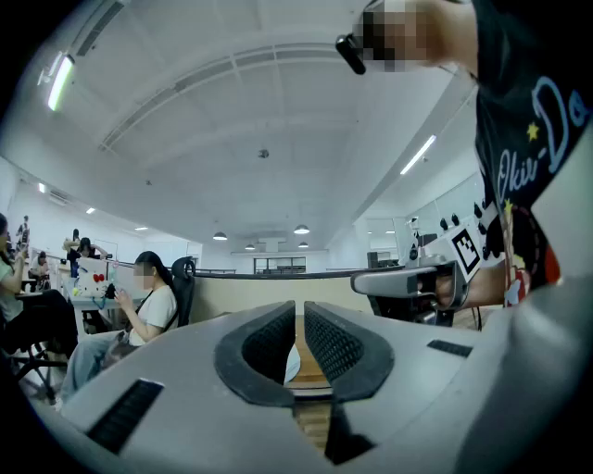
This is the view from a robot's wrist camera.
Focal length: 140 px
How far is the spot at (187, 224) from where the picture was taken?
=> Close to 4252mm.
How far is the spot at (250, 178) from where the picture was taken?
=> Close to 3395mm.
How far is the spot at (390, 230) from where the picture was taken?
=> Close to 3521mm.
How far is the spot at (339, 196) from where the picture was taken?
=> Close to 3925mm.
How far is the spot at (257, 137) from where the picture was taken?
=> Close to 2343mm.
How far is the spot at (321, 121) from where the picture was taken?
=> Close to 2106mm.
